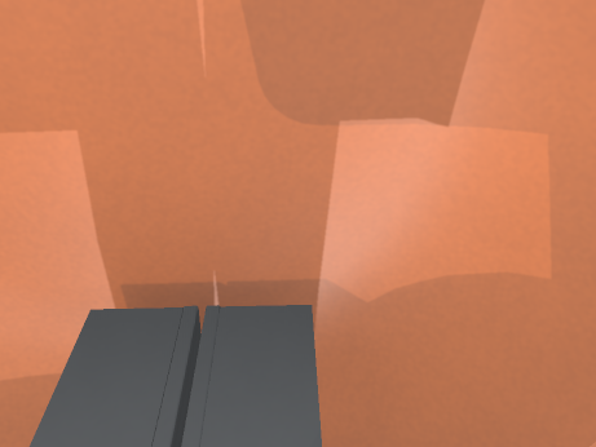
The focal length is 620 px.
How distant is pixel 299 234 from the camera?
74mm

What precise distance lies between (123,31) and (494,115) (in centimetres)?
3.7

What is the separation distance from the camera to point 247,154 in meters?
0.067

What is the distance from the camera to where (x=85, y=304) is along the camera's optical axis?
80 millimetres

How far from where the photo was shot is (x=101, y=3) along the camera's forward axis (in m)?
0.057

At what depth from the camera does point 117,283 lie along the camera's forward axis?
78mm

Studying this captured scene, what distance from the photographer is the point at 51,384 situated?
86 mm

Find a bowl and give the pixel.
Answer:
(316,162)

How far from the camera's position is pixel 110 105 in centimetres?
6.3

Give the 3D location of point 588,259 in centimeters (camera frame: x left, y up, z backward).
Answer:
(-3.0, -0.4, -6.5)

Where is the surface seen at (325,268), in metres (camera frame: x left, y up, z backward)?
(-0.003, -0.006, -0.078)

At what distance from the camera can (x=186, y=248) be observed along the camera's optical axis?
0.246ft

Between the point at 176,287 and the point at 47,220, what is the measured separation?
0.017 metres
